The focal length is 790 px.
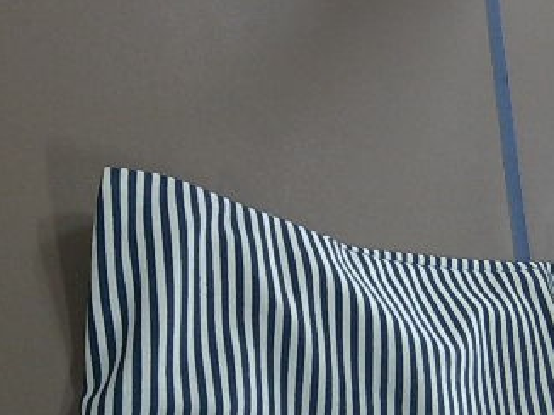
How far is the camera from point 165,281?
285mm

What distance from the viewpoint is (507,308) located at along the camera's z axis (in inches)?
14.47

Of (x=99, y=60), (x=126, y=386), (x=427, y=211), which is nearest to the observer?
(x=126, y=386)

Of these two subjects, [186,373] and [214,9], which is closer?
[186,373]

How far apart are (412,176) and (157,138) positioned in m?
0.13

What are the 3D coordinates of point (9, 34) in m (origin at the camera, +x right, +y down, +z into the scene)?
(-0.106, -0.068, 0.303)

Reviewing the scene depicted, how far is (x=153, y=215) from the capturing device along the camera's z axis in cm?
29.2

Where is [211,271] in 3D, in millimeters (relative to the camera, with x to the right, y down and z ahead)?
(-25, 24, 299)

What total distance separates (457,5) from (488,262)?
14.5 cm

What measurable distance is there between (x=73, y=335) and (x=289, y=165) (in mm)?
123

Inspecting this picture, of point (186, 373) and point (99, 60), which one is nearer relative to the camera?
point (186, 373)

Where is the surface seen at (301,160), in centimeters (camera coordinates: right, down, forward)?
(1.1, -2.1, 35.2)

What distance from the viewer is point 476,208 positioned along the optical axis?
394 mm

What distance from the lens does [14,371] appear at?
26.5 cm

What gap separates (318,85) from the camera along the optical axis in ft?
1.22

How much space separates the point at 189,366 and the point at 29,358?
56 millimetres

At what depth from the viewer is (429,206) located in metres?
0.38

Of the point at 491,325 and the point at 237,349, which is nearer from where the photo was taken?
the point at 237,349

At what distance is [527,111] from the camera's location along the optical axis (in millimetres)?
435

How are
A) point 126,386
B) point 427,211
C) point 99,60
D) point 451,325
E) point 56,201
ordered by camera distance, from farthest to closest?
point 427,211 → point 451,325 → point 99,60 → point 56,201 → point 126,386

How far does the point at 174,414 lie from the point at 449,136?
0.20m

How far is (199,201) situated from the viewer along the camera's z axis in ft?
0.99

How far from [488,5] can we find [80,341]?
0.30 metres
